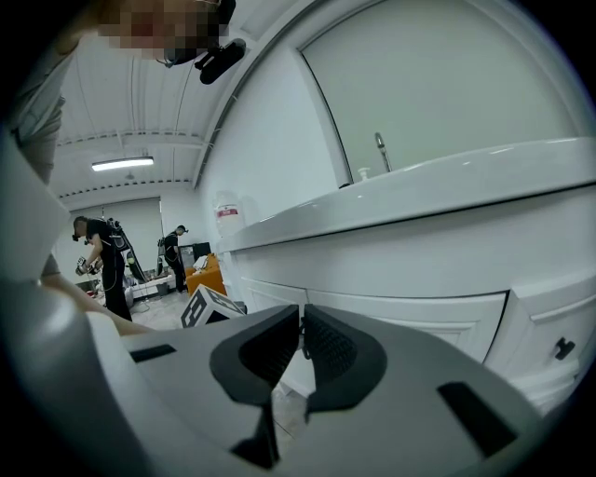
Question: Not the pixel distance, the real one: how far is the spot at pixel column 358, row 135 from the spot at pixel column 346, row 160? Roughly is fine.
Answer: Around 7 inches.

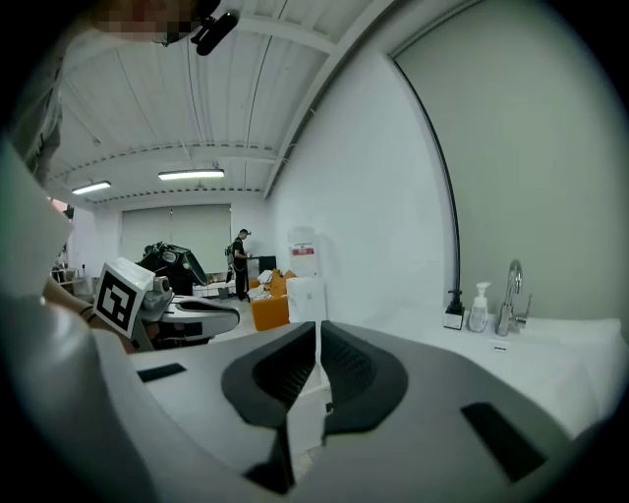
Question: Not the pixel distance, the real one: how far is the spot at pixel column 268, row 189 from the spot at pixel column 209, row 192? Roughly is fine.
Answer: Around 67 inches.

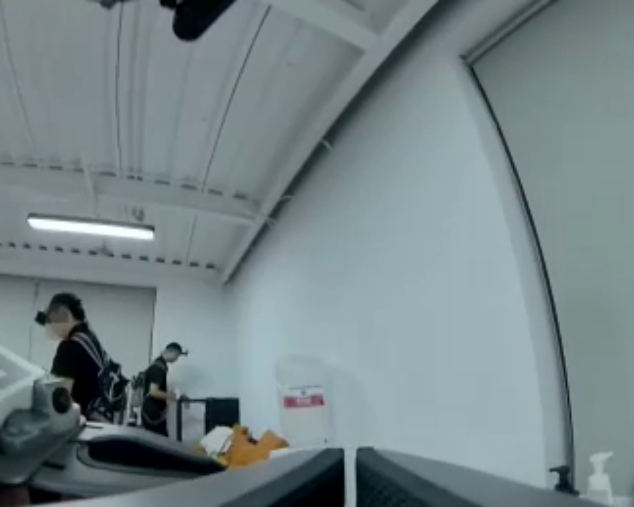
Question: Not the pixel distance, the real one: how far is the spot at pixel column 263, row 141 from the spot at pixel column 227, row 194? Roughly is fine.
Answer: Around 30 inches.

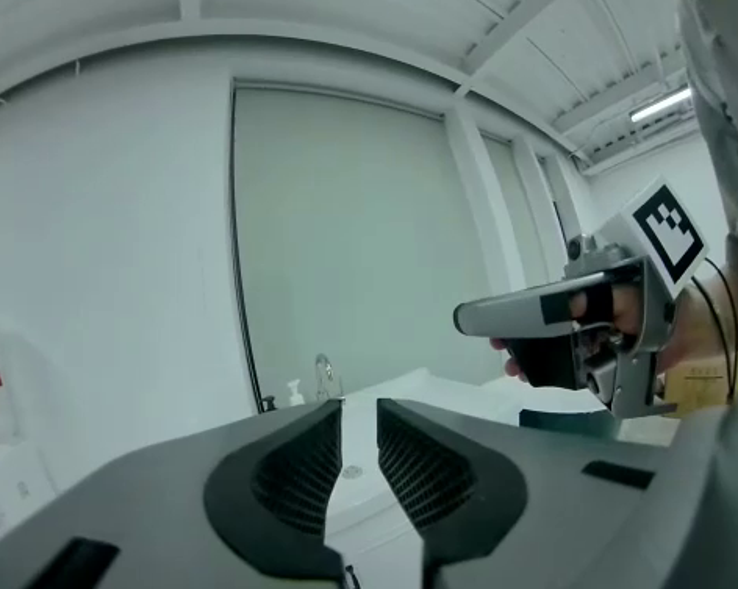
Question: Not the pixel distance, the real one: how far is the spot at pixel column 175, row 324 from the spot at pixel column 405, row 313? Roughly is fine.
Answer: Around 40 inches.

